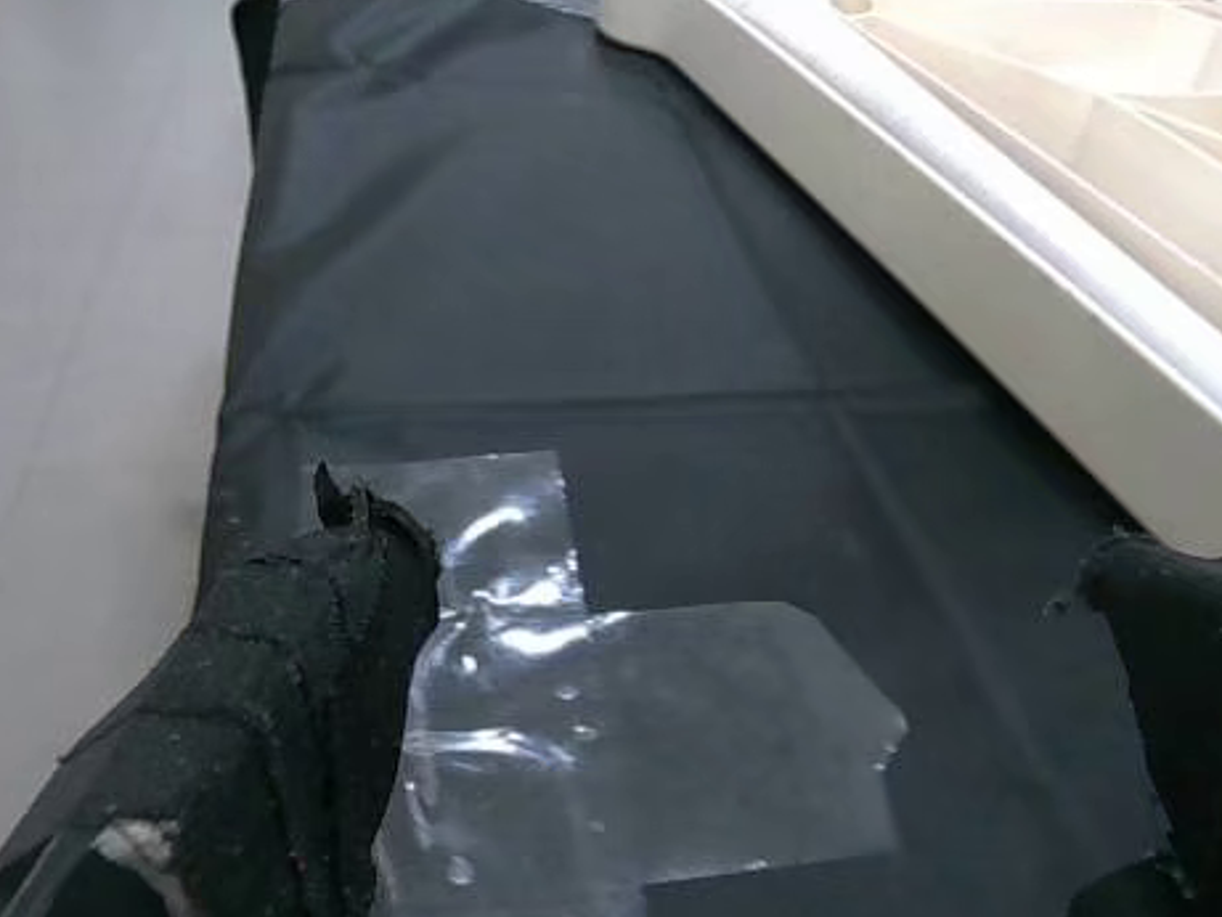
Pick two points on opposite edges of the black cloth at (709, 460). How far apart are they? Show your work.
Real size ≈ 21.3 cm
Edge pixels: (220, 433), (1094, 483)
Size in pixels = √((1094 − 220)² + (483 − 433)²) = 875 px
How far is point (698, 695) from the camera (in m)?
0.206
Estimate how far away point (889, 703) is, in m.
0.211
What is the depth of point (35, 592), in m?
0.986
